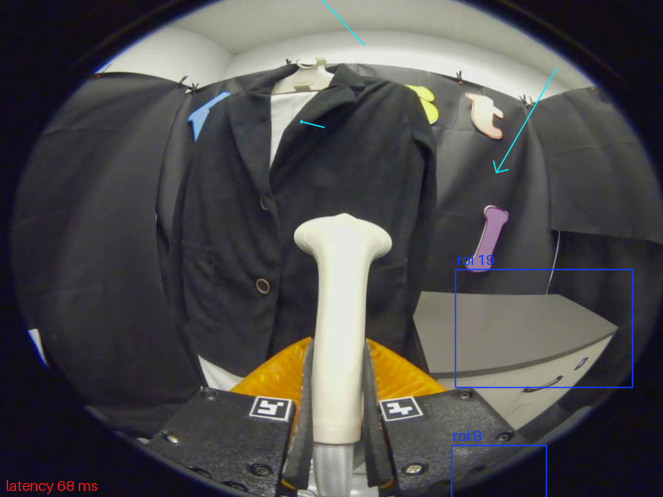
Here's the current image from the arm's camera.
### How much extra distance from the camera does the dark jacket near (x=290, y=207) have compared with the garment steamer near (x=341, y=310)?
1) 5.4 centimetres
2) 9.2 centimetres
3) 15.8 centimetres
3) 15.8 centimetres

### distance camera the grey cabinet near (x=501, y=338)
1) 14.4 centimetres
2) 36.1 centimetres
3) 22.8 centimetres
3) 22.8 centimetres

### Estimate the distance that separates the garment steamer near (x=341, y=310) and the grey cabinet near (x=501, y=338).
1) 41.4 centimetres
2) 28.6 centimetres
2) 28.6 centimetres

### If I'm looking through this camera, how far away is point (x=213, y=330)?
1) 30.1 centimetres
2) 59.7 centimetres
1) 30.1 centimetres

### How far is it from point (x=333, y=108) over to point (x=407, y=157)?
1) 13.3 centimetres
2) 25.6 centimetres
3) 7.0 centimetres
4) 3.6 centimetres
1) 13.3 centimetres

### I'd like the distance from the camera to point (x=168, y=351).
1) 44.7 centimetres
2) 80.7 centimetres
2) 80.7 centimetres

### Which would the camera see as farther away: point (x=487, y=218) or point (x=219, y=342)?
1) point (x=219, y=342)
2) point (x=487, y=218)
2) point (x=487, y=218)

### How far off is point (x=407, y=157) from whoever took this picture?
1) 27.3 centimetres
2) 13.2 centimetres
1) 27.3 centimetres

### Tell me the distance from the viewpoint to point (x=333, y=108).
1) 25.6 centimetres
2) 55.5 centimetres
1) 25.6 centimetres

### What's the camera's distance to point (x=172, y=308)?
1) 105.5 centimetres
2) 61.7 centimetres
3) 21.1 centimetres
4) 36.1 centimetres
4) 36.1 centimetres

